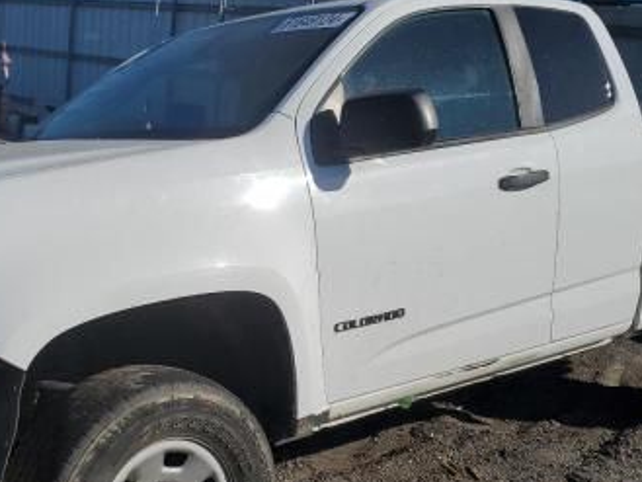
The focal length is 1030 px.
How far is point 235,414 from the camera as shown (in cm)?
299

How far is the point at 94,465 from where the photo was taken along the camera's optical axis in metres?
2.70

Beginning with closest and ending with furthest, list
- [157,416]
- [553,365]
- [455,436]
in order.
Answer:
[157,416] < [455,436] < [553,365]

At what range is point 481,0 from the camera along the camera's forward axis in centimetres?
420

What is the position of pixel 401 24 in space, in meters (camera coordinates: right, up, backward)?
(0.29, 0.78, -3.85)

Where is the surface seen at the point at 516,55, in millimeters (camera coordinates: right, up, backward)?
(772, 732, -4243)

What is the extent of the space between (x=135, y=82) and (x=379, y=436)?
1.98 meters

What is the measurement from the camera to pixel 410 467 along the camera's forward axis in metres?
4.49

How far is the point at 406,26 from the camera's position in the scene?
3.88 metres

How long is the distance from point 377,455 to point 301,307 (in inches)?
63.6

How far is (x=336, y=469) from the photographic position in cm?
443

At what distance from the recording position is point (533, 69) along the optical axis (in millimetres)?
4275

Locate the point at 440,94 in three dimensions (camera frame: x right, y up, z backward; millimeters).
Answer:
(437, 537, -3918)

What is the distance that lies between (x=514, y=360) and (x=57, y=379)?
6.14ft

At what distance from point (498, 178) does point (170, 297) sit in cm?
149

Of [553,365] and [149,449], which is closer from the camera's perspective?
[149,449]

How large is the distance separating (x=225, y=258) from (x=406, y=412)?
7.96ft

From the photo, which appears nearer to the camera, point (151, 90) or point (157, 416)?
point (157, 416)

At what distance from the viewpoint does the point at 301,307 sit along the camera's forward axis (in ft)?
10.6

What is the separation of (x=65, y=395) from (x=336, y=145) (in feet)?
3.91

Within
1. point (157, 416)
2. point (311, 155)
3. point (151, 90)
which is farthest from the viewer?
point (151, 90)

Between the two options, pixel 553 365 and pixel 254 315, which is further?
pixel 553 365

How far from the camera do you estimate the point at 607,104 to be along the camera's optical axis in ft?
14.8
